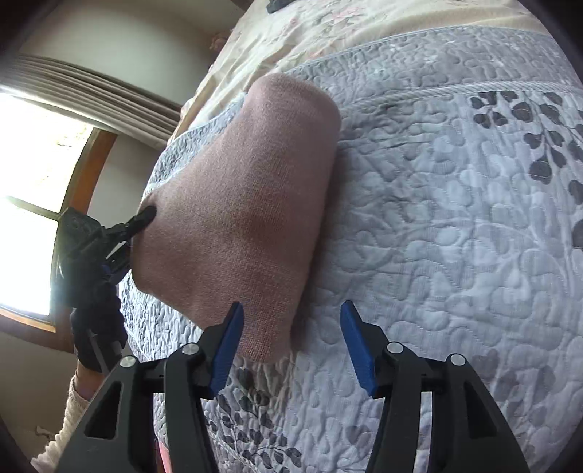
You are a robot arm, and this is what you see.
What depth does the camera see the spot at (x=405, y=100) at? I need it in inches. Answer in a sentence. The spot at (x=405, y=100) lies at roughly 7.6 in from the camera.
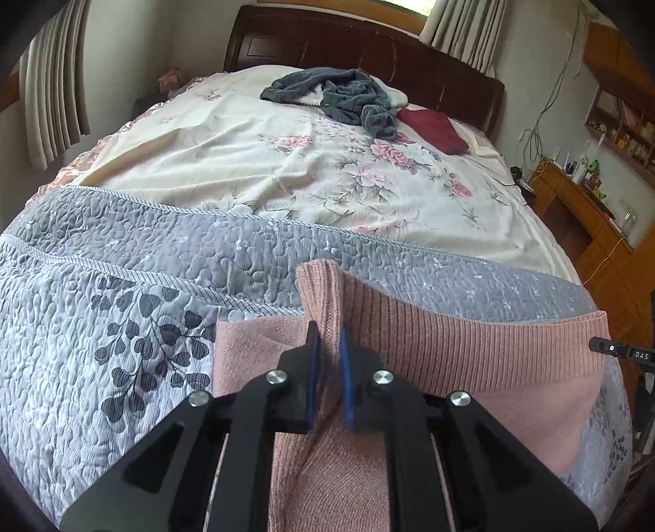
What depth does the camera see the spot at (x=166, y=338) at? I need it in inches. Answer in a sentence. The spot at (x=166, y=338) lies at roughly 8.5 in from the camera.
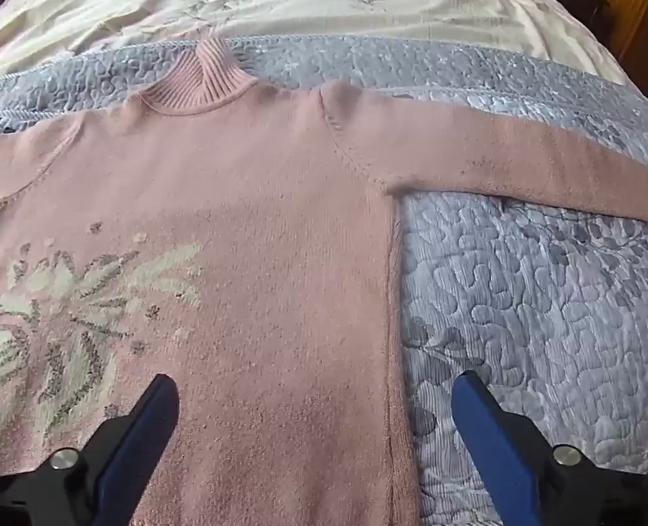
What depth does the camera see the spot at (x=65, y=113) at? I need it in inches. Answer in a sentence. The spot at (x=65, y=113) lies at roughly 17.6 in from the camera.
